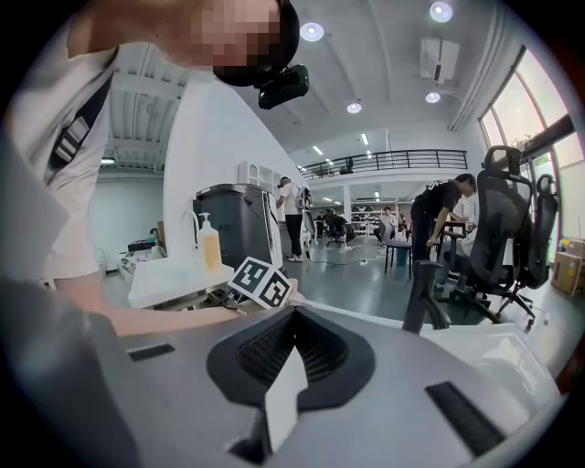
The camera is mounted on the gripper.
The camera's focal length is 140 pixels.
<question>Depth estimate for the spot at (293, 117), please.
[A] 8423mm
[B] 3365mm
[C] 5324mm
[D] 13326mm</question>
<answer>C</answer>
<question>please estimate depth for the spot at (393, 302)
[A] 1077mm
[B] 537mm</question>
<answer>A</answer>
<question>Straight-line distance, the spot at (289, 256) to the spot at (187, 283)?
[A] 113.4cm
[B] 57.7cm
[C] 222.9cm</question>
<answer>C</answer>
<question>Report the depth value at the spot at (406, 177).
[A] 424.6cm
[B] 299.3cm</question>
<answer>A</answer>
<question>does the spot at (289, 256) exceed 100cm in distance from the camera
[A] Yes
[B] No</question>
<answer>A</answer>
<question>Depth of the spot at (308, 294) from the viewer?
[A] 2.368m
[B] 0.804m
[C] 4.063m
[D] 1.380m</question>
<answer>D</answer>
